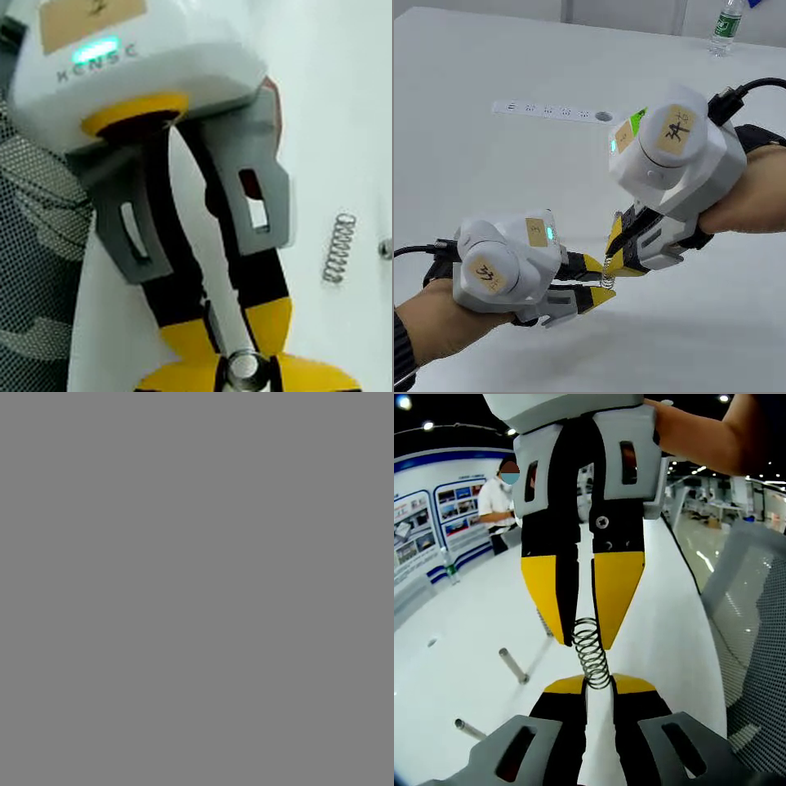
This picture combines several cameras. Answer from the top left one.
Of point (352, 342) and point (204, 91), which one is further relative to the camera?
point (352, 342)

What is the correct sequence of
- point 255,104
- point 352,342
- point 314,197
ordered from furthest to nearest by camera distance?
point 314,197, point 352,342, point 255,104

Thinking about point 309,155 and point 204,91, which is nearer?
point 204,91

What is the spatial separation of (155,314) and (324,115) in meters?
0.24

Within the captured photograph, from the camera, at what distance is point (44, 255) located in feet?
0.89

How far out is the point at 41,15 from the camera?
0.222ft

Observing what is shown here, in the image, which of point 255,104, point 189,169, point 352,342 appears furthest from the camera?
point 189,169

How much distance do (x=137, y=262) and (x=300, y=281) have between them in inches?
5.70

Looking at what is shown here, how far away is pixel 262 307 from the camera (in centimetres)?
14.0

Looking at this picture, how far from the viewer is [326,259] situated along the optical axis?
9.71 inches

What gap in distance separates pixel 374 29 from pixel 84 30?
16.54 inches

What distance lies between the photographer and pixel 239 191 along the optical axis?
132 millimetres

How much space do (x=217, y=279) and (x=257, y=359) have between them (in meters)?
0.13

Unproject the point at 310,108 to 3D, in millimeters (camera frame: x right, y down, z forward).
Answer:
(106, -81, 309)

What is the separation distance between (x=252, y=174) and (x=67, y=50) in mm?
85

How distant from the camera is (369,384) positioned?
20.2 cm

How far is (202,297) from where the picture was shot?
0.496 ft

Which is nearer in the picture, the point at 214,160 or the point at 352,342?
the point at 214,160

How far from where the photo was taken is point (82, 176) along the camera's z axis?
0.446 ft

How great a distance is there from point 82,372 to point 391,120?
13.62 inches

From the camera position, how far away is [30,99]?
0.227 ft

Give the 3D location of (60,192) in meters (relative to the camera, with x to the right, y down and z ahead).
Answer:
(-0.118, -0.003, 0.291)

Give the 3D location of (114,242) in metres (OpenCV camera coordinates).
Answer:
(-0.034, 0.019, 0.141)
